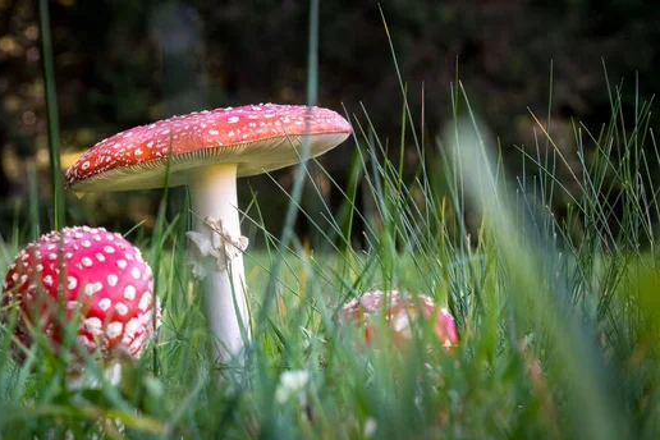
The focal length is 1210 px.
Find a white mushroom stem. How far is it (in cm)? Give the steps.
Position in the image: (220, 256)
Opposite edges: (210, 166), (230, 358)
Size in the image = sqrt((230 - 210)^2 + (358 - 166)^2) = 193 px
Actual size ≈ 10.4 cm
Depth = focal length * actual size / size in the image = 1210 * 10.4 / 193 = 65.2 cm
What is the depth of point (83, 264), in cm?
52.7
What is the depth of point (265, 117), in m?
0.573
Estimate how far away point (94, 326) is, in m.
0.530
